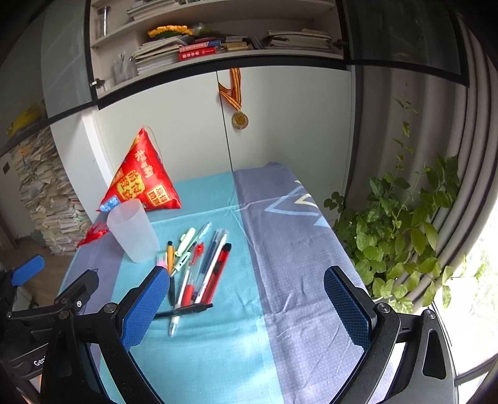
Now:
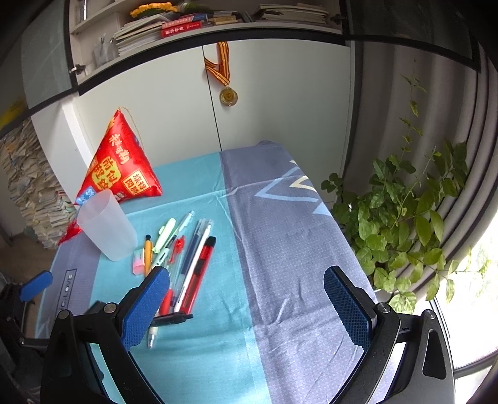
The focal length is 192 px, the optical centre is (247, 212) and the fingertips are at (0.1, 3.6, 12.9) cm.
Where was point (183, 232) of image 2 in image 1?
[202, 239]
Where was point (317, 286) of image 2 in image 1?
[316, 283]
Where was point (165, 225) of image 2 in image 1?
[186, 233]
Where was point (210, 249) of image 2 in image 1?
[226, 253]
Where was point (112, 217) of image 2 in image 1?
[140, 223]
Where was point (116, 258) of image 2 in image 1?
[140, 260]
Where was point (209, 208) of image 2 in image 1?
[224, 220]
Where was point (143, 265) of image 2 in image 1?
[166, 266]
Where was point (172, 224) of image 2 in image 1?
[192, 233]
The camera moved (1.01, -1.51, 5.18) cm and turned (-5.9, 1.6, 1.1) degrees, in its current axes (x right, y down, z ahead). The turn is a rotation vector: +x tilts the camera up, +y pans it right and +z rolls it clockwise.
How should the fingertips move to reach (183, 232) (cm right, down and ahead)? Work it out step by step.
In image 1: (202, 239)
Lens distortion: too large to triangulate
Depth ≈ 29.0 cm
Right of the camera ≈ -10.1 cm
Down from the camera ≈ 3.1 cm
From the fingertips = (right, down, depth) − fingertips = (-10.1, 3.1, 29.0) − (0.1, 3.6, 12.9) = (-10.2, -0.5, 16.1) cm
Between the fingers? no
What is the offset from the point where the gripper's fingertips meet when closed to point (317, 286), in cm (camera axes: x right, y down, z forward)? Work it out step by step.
In image 1: (316, 283)
Lens distortion: noticeable, but triangulation still works here
With the camera's turn undone = (316, 283) rotated by (5.9, -1.6, -1.1) degrees = (309, 260)
Disparity in y = 260 − 286 = -26 px
Pixels from centre = 260 − 212 = 48 px
Depth = (focal length × move down − pixels from centre × move ahead) / disparity = (192 × (-1.51) − 48 × 5.18) / (-26) = (-289.92 − 248.64) / (-26) = -538.56 / (-26) = 20.7 cm
Right of the camera ≈ 8.4 cm
Down from the camera ≈ 8.9 cm
From the fingertips = (right, down, depth) − fingertips = (8.4, 8.9, 20.7) − (0.1, 3.6, 12.9) = (8.3, 5.3, 7.8) cm
Between the fingers? no
